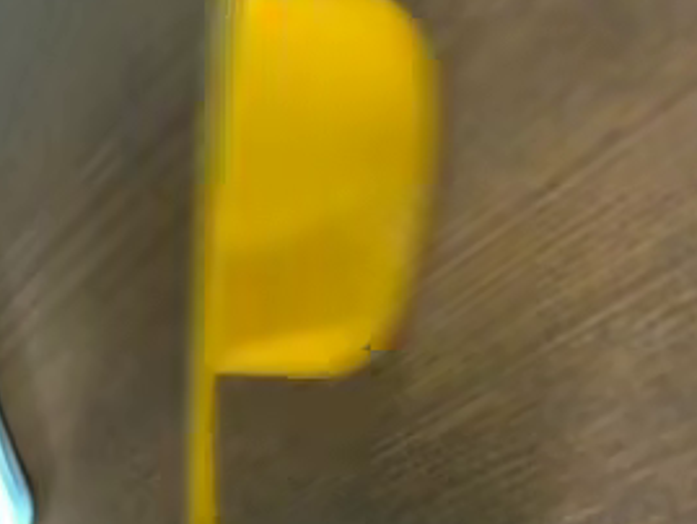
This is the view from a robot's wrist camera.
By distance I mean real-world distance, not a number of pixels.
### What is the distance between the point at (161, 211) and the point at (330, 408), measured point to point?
8.4 cm

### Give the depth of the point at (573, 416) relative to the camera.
17.8 cm

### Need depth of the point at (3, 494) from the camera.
26.4 cm

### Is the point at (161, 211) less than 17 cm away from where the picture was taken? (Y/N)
N

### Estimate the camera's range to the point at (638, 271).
17.4 cm

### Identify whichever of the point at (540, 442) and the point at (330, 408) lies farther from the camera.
the point at (330, 408)

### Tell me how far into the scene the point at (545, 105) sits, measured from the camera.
18.8 cm

